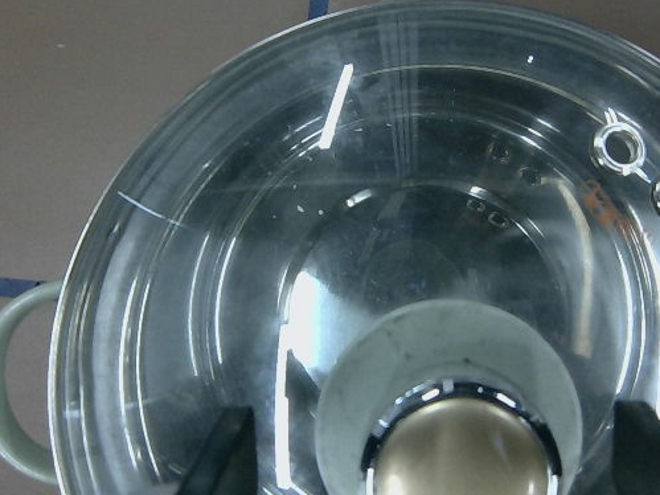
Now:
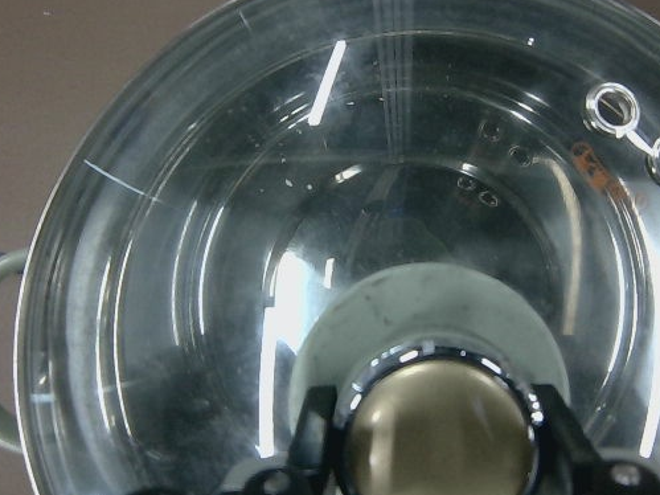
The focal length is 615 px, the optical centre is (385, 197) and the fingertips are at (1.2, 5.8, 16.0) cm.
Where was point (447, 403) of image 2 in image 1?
[468, 439]
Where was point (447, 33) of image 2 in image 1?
[454, 66]
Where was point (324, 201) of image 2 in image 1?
[335, 226]
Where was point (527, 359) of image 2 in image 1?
[541, 390]
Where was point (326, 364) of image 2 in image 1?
[350, 397]
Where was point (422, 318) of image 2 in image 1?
[441, 352]
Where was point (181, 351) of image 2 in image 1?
[201, 380]
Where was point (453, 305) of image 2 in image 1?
[470, 339]
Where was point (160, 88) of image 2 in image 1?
[184, 128]
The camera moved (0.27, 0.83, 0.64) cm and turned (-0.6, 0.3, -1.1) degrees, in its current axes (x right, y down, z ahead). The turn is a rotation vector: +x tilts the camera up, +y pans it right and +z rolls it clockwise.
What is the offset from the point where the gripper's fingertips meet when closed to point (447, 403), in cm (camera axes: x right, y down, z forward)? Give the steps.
Same point in image 1: (468, 439)
Lens distortion: small
Corrected for the turn = (468, 439) rotated by (0.6, -0.3, 1.1) degrees = (460, 433)
Parallax in y = 433 − 403 = 30 px
Pixels from centre = 433 − 197 = 236 px
Depth = (focal length × move down − pixels from centre × move ahead) ÷ parallax = (615 × 0.83 − 236 × 0.64) ÷ 30 = (510.45 − 151.04) ÷ 30 = 359.41 ÷ 30 = 12.0 cm
Right of the camera = (x − centre x) × depth ÷ focal length = (447 − 385) × 12.0 ÷ 615 = 1.2 cm
Down from the camera = (y − centre y) × depth ÷ focal length = (403 − 197) × 12.0 ÷ 615 = 4.0 cm
From the fingertips = (right, down, depth) − fingertips = (1.2, 4.0, 12.0) − (1.2, 5.8, 16.0) = (0.0, -1.8, -4.0) cm
If I closed now, would that point be between the fingertips? no
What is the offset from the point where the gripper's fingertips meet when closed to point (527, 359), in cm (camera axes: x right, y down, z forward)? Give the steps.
Same point in image 1: (541, 390)
Lens distortion: small
Corrected for the turn = (541, 390) rotated by (0.6, -0.3, 1.1) degrees = (533, 386)
Parallax in y = 386 − 359 = 27 px
Pixels from centre = 386 − 197 = 189 px
Depth = (focal length × move down − pixels from centre × move ahead) ÷ parallax = (615 × 0.83 − 189 × 0.64) ÷ 27 = (510.45 − 120.96) ÷ 27 = 389.49 ÷ 27 = 14.4 cm
Right of the camera = (x − centre x) × depth ÷ focal length = (527 − 385) × 14.4 ÷ 615 = 3.3 cm
Down from the camera = (y − centre y) × depth ÷ focal length = (359 − 197) × 14.4 ÷ 615 = 3.8 cm
From the fingertips = (right, down, depth) − fingertips = (3.3, 3.8, 14.4) − (1.2, 5.8, 16.0) = (2.1, -2.0, -1.6) cm
If I closed now, would that point be between the fingertips? no
